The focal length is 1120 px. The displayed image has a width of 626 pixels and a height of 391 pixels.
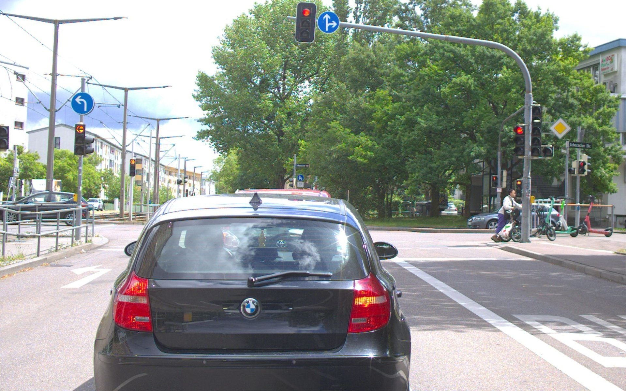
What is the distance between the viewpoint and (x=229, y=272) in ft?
20.1

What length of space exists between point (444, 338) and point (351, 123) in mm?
61307

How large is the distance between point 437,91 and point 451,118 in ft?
7.88

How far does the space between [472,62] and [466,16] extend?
259 cm

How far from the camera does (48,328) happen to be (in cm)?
1152

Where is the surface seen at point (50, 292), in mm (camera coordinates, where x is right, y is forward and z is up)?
(-3584, 15383, -1383)

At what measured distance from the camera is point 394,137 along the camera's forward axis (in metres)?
67.1

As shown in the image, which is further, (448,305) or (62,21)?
(62,21)

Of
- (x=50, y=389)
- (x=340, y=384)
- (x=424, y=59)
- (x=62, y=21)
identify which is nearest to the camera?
(x=340, y=384)

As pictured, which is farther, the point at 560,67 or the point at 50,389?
the point at 560,67

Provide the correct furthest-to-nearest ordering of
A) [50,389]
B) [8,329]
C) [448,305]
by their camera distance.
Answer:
[448,305] > [8,329] > [50,389]

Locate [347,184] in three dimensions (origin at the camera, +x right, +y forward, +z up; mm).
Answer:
(2393, 72921, 423)

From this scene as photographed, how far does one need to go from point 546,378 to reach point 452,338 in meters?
2.25

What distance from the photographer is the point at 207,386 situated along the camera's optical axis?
17.9 ft

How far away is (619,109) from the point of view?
5722 cm

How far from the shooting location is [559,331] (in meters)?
11.9

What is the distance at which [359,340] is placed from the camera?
559 centimetres

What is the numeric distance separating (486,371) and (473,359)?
0.59 meters

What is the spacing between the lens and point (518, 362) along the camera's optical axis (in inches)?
378

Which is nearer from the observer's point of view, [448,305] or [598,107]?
[448,305]

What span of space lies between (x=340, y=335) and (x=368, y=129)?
215ft

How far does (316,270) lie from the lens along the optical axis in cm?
600

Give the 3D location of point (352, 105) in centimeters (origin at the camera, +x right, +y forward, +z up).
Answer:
(267, 7217, 550)
